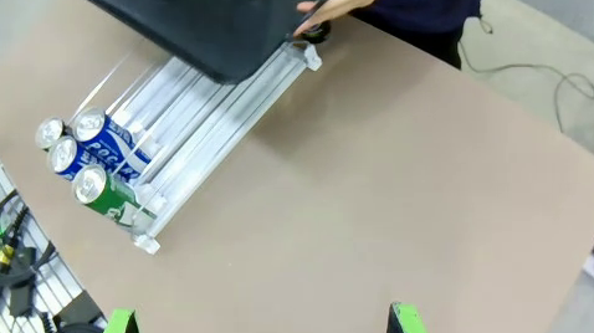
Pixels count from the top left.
### Turning the picture 90 degrees anticlockwise into portrait, which half would hold the Pepsi can at pixel <108, 141>, the top or bottom? Return JSON.
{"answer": "bottom"}

### To centre the Pepsi can at pixel <108, 141>, which direction would be productive to pan, left or right? Return JSON.
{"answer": "left"}

